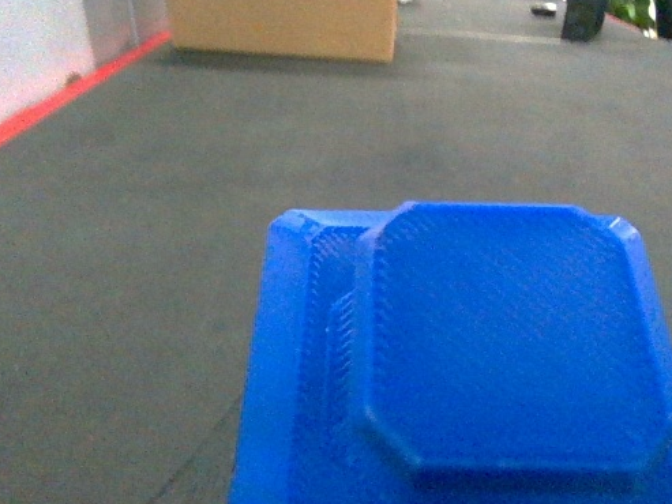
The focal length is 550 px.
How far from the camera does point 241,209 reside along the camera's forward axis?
619mm

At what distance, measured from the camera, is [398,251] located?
0.07 meters

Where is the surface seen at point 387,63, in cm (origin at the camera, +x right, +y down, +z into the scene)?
(11.7, -42.6, 122.3)

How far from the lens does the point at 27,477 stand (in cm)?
34.0

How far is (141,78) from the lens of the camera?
1.07 meters

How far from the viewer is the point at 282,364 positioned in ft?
0.23

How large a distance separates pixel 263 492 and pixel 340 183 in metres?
0.62

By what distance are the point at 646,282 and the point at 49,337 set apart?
45.8 cm

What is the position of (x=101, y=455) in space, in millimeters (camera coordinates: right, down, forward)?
(-142, 125, 350)

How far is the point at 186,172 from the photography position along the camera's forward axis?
703mm

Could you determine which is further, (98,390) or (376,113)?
(376,113)

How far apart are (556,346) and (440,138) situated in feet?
2.59

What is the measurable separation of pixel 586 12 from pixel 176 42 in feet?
3.33

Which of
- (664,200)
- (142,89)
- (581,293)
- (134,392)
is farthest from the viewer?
(142,89)

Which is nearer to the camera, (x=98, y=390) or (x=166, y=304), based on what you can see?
(x=98, y=390)

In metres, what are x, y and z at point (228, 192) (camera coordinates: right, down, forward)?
(-0.124, -0.069, 0.653)

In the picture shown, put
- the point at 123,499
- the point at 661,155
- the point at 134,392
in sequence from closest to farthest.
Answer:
the point at 123,499, the point at 134,392, the point at 661,155

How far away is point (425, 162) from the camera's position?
73.4cm

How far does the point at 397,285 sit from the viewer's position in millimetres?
66

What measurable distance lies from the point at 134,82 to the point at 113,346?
75.4 centimetres

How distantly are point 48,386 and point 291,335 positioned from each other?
0.39m

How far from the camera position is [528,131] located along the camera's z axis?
856 mm

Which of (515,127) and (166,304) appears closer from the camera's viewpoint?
(166,304)
